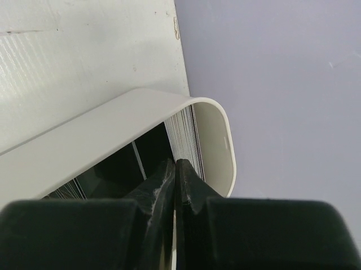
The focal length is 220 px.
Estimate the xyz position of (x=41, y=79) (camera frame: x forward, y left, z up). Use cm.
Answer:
(14.8, 9.3, 3.6)

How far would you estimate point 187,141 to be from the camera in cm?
17.0

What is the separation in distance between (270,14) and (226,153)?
0.119 meters

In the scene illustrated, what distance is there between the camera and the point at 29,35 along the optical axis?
139 mm

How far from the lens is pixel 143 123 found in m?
0.125

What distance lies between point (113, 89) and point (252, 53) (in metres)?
0.131

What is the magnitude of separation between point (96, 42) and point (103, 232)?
0.539 feet

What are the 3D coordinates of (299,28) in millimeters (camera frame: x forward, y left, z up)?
(168, -93, 81)

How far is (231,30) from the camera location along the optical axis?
21.2 cm

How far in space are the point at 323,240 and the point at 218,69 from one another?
0.229 metres

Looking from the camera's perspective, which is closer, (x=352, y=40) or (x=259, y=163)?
(x=352, y=40)

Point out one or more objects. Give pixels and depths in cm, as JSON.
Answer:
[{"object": "white oblong tray", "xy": [113, 121], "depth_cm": 14.0}, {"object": "upright cards", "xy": [183, 135], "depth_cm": 16.6}]

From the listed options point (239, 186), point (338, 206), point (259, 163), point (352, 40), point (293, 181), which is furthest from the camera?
point (239, 186)

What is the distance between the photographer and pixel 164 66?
20.5 centimetres

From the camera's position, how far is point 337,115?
0.570 ft

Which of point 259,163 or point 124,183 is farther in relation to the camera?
point 259,163

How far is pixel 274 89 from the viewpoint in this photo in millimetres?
206

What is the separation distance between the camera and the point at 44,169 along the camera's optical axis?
0.368 feet
